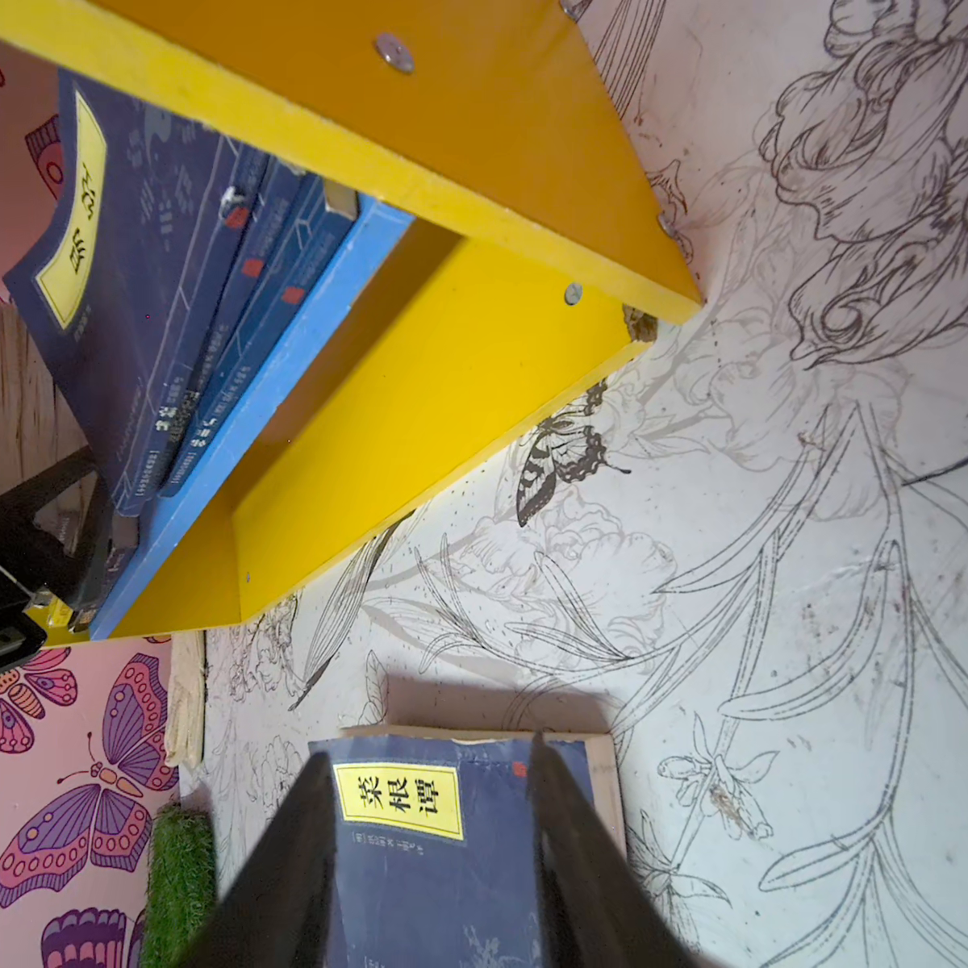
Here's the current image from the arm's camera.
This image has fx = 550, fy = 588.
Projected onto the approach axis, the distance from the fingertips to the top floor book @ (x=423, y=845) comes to 11 cm.
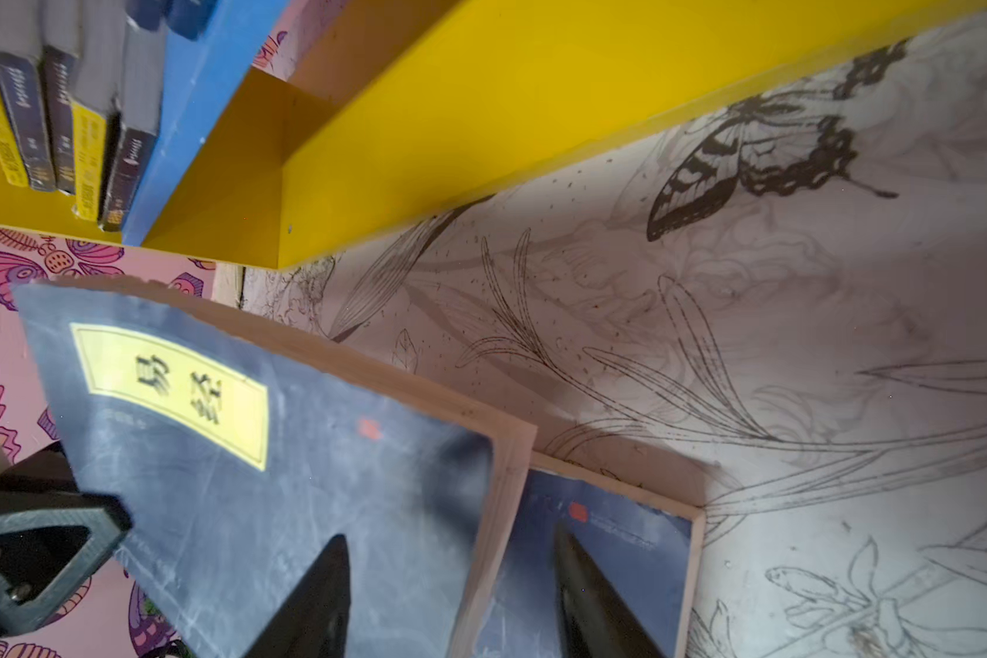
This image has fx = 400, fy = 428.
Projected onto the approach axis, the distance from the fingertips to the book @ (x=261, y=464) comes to 4 cm.
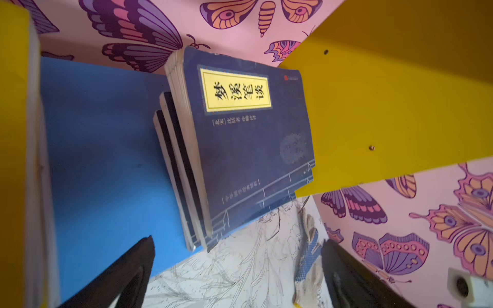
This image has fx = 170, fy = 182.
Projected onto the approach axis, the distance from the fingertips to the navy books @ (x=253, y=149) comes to 9 cm.
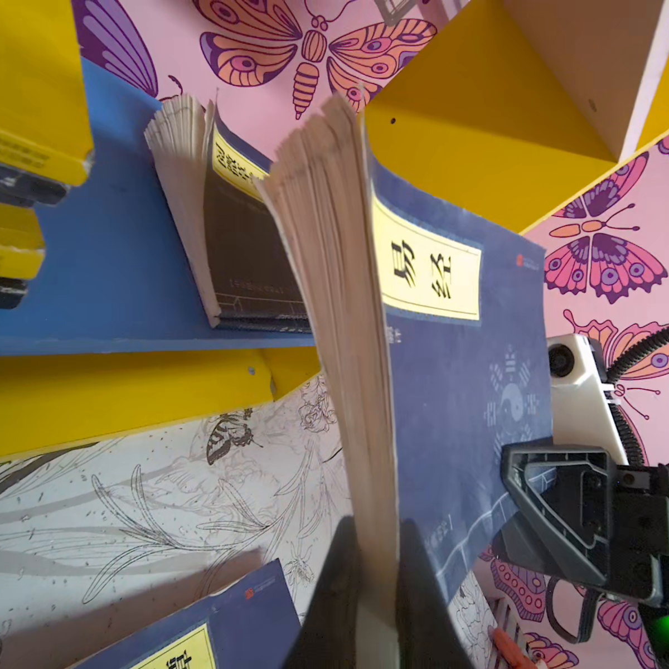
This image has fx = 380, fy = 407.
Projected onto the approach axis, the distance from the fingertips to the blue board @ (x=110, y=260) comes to 13 cm.
